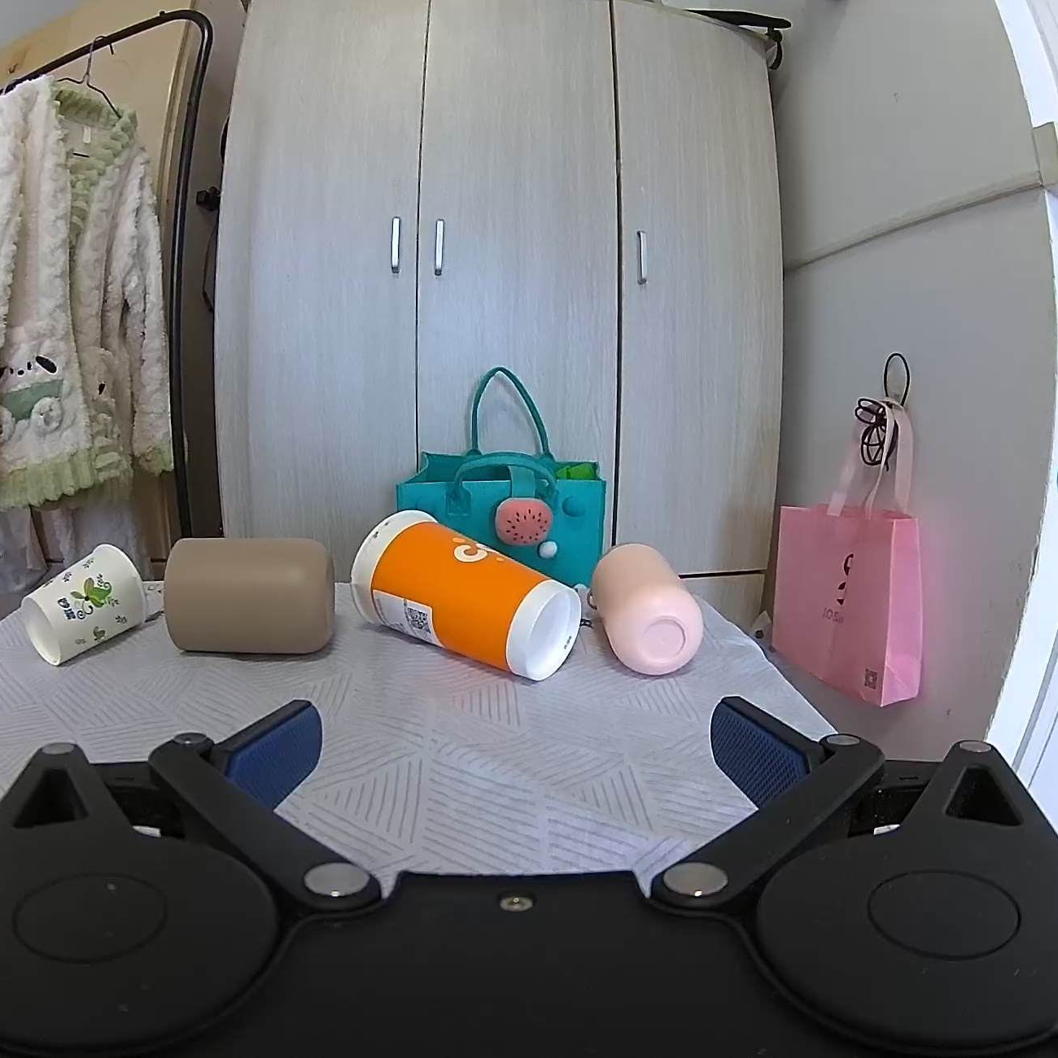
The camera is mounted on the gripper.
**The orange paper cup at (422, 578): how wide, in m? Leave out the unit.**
0.07

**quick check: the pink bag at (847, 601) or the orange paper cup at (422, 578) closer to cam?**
orange paper cup

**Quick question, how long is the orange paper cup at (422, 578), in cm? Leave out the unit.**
15

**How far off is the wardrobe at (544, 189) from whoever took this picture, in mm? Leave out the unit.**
898

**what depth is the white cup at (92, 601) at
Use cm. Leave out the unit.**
34

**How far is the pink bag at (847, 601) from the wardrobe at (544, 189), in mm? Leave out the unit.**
833

